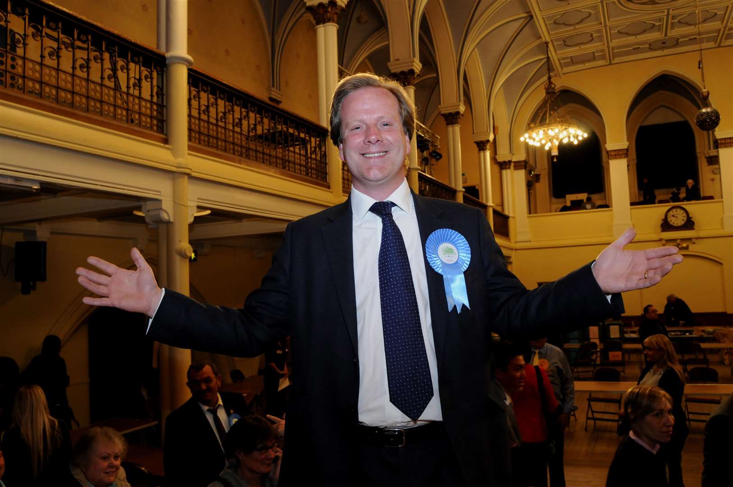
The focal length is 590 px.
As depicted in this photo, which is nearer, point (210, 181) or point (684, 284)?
point (210, 181)

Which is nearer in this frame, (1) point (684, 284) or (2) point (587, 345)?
(2) point (587, 345)

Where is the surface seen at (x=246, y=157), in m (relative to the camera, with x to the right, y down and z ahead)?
(-1.70, -1.21, 8.29)

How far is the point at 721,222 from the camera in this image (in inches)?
745

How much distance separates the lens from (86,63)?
5633 mm

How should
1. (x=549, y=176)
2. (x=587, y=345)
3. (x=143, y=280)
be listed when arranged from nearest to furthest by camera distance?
1. (x=143, y=280)
2. (x=587, y=345)
3. (x=549, y=176)

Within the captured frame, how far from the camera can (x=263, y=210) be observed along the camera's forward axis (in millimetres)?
7758

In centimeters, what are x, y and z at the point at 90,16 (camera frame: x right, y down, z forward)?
(-454, -372, 963)

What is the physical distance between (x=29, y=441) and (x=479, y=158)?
17.6 m

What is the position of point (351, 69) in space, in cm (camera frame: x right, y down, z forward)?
(-45, -521, 1756)

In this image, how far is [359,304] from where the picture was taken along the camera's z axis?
5.68 feet

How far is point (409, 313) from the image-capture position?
5.48 ft

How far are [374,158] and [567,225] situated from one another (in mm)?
20756

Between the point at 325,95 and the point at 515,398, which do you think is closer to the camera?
the point at 515,398

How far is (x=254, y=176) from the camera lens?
759cm

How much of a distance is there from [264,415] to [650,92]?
2371cm

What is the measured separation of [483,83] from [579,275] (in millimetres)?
18794

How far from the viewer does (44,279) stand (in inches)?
332

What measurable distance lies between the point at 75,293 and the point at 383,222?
8.95m

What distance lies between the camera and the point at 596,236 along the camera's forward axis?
20.7 meters

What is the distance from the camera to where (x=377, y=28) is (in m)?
17.5

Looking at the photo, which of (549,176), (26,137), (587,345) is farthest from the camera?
(549,176)

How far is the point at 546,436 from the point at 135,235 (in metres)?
7.94
